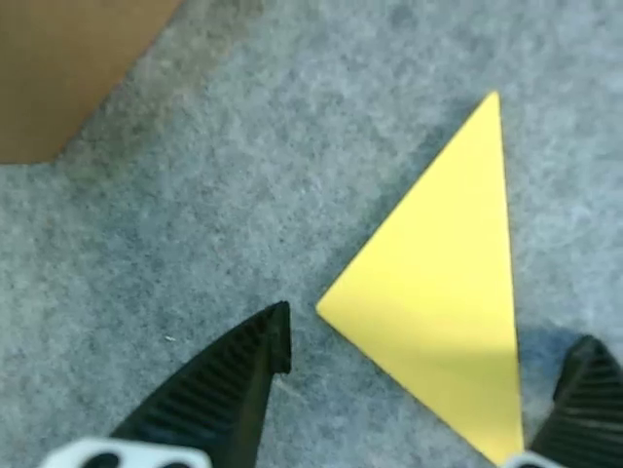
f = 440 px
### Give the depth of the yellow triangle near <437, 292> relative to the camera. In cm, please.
Roughly 11.4 cm

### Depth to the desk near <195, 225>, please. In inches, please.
Roughly 5.3 in

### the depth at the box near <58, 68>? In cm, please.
Roughly 11.2 cm

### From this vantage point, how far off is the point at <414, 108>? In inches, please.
Roughly 4.5 in

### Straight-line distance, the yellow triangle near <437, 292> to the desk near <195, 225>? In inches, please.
Roughly 2.9 in

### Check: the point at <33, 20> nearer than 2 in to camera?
No

